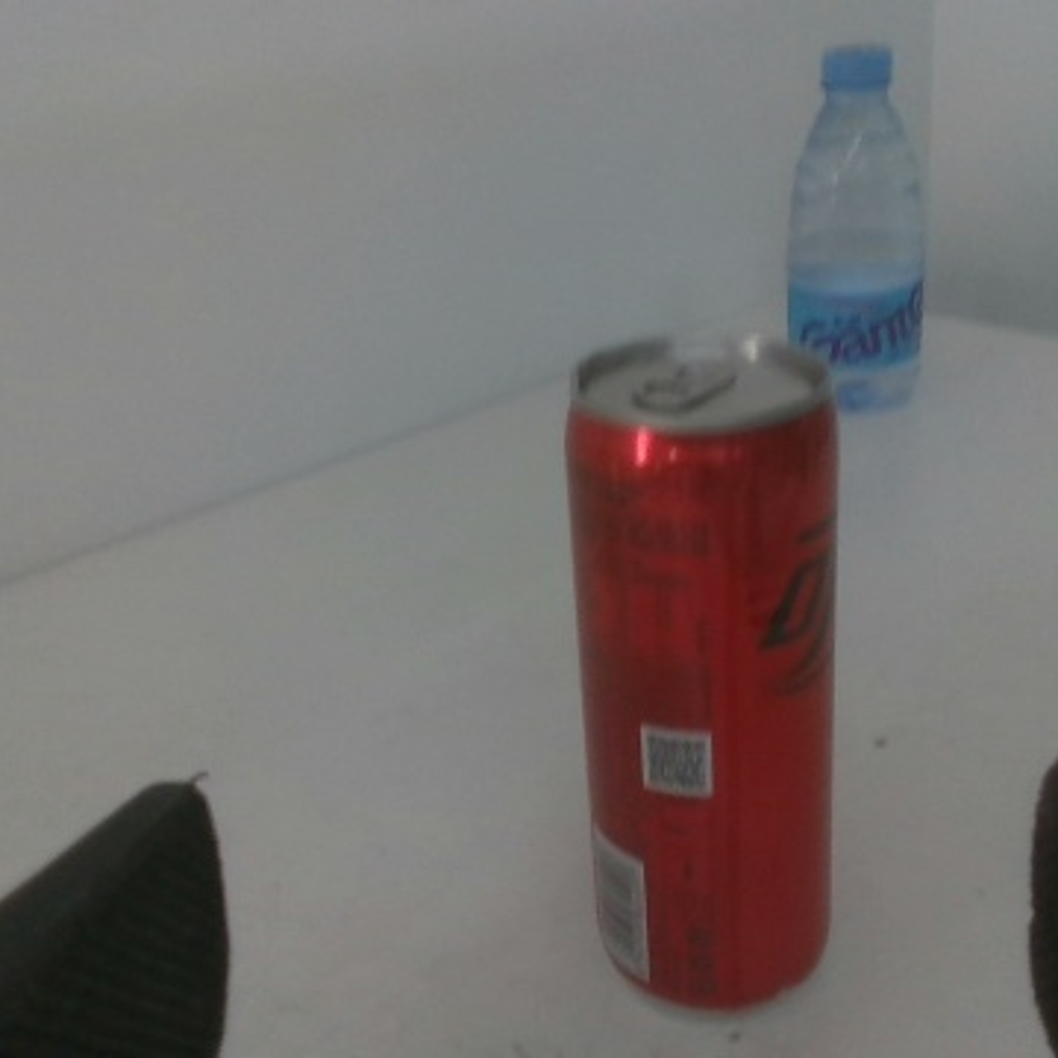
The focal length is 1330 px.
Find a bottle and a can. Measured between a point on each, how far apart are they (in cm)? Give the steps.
Bottle: pixel (856, 218), depth ≈ 60.6 cm
Can: pixel (700, 421), depth ≈ 24.3 cm
Difference across the image ≈ 16.0 cm
Depth difference = 60.6 - 24.3 = 36.3 cm
Straight-line distance = √(difference across the image² + depth difference²) = √(16.0² + 36.3²) = 39.7 cm
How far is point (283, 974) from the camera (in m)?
0.341
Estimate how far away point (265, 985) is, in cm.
33.8
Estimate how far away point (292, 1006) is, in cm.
33.1
